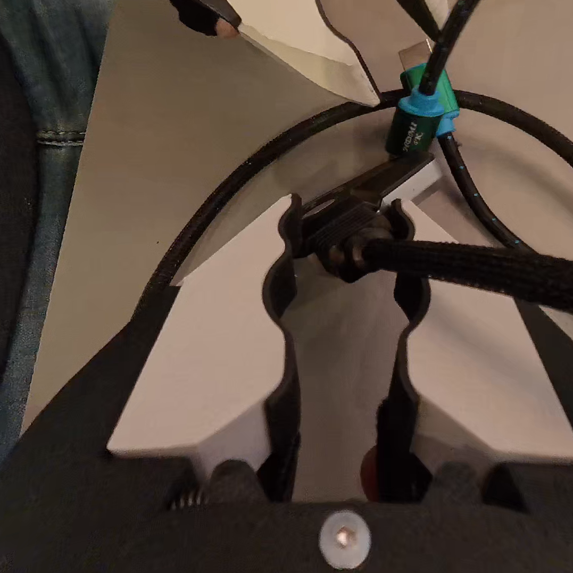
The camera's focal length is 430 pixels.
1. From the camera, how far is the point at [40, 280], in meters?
roughly 0.261 meters
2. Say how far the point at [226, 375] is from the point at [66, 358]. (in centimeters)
roughly 15.9 centimeters
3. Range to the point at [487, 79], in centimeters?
roughly 19.9 centimeters
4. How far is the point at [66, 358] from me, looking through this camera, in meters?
roughly 0.211 meters
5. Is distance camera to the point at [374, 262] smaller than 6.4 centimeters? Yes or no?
no
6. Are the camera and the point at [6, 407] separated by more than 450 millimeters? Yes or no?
no
